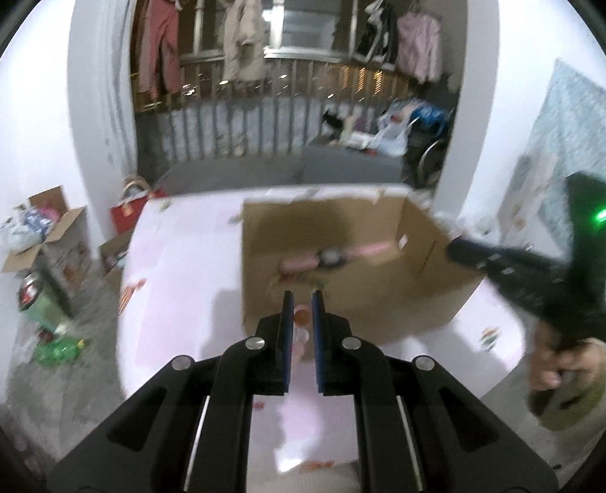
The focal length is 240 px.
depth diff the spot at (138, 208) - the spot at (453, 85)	-31.4 centimetres
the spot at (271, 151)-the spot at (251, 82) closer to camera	The spot at (251, 82)
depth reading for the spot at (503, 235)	111.5 centimetres
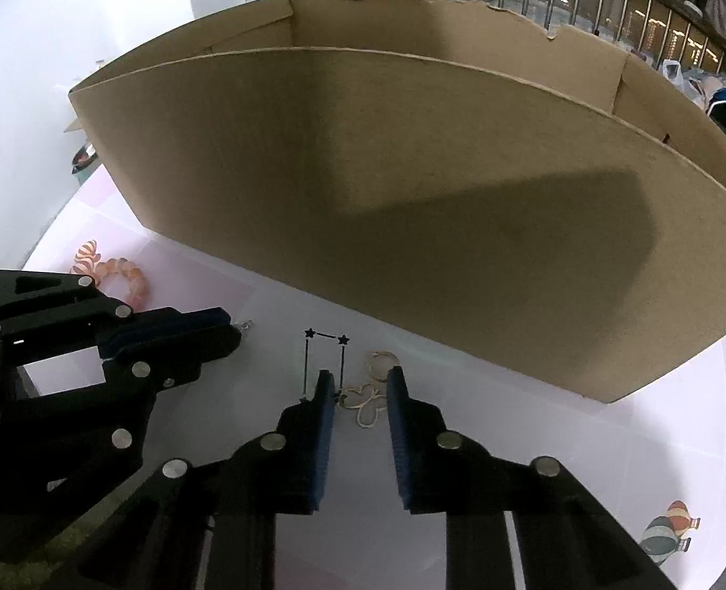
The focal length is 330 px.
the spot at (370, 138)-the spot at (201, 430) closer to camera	The spot at (370, 138)
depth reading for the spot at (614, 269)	5.8 centimetres
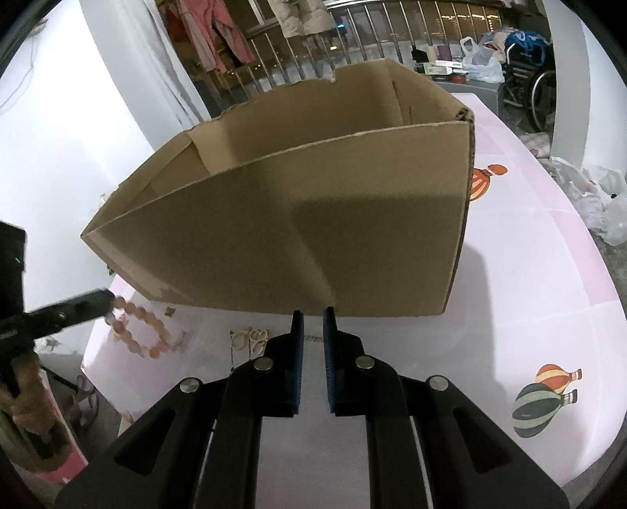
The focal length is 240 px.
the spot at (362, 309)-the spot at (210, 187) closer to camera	The spot at (210, 187)
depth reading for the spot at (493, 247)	13.3 centimetres
